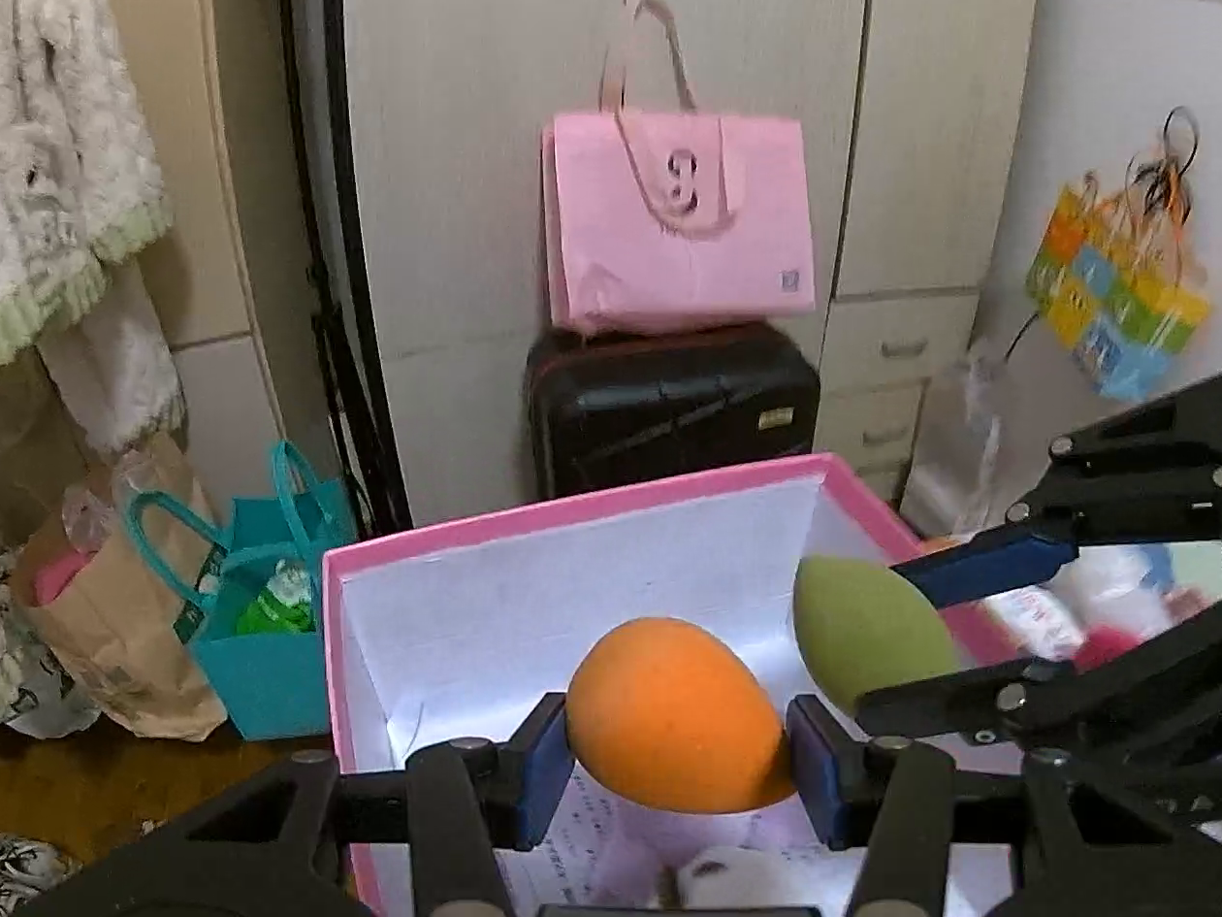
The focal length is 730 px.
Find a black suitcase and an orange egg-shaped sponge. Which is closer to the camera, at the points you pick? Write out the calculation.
Black suitcase: pixel (670, 409), depth ≈ 83.6 cm
Orange egg-shaped sponge: pixel (667, 712), depth ≈ 12.6 cm
Compare the depths: 12.6 < 83.6
Closer: orange egg-shaped sponge
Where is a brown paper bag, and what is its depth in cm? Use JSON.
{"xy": [99, 611], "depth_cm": 65.1}
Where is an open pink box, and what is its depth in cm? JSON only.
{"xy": [570, 514], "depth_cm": 26.2}
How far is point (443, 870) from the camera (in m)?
0.068
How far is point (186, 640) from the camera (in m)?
0.757
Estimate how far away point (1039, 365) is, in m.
1.131
